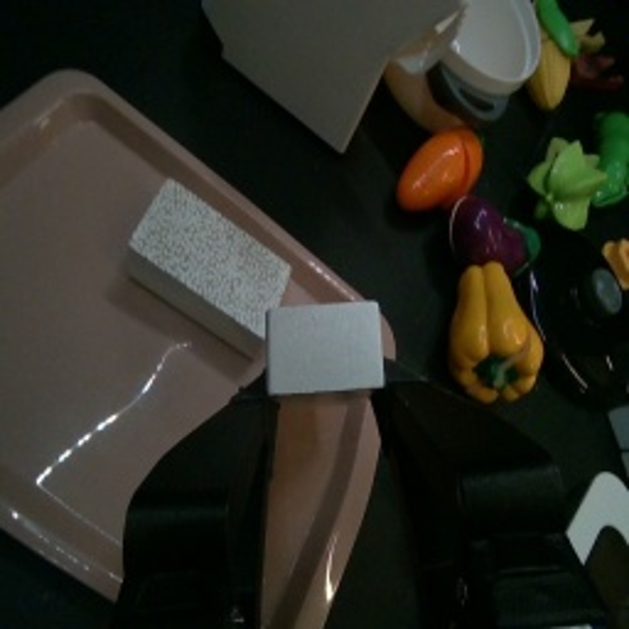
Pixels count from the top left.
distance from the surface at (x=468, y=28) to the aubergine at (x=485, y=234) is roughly 0.142 metres
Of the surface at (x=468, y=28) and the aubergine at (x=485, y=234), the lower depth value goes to the aubergine at (x=485, y=234).
